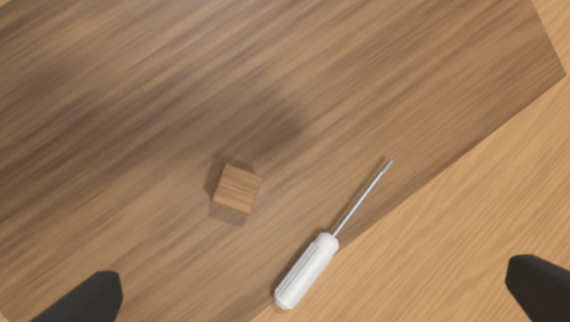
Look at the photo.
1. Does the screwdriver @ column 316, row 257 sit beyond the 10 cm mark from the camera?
Yes
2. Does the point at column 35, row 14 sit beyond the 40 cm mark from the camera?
No
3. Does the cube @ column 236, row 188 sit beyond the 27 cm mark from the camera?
No
